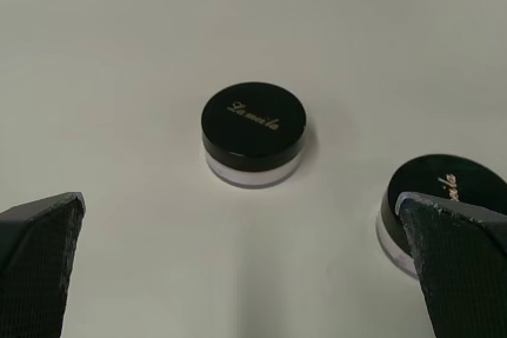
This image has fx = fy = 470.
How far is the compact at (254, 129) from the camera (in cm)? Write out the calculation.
True size ≈ 5.6 cm
Edge pixels: (254, 83), (254, 187)
Size in pixels = 187 - 83 = 104 px
Depth = focal length * true size / size in pixels = 470 * 5.6 / 104 = 25.3 cm
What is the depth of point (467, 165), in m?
0.20
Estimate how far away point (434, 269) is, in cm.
8.8
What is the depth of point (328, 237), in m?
0.21
